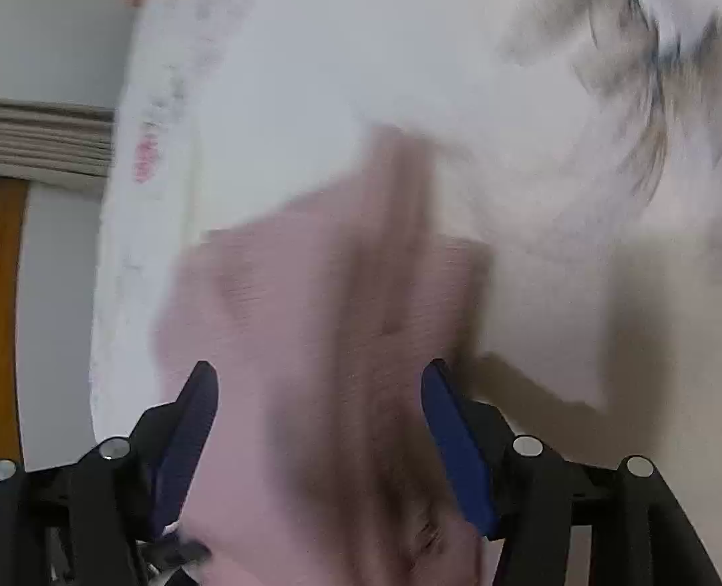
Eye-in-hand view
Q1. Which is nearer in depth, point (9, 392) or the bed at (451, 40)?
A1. The bed at (451, 40) is closer.

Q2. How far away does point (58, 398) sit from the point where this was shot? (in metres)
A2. Point (58, 398) sits about 1.140 metres away.

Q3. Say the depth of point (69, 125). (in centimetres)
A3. It's about 111.8 centimetres away.

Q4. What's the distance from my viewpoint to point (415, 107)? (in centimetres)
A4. That's 18.1 centimetres.

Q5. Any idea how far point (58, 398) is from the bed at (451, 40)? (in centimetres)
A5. approx 157.3 centimetres

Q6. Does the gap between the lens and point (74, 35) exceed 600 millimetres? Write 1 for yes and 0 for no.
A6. 1

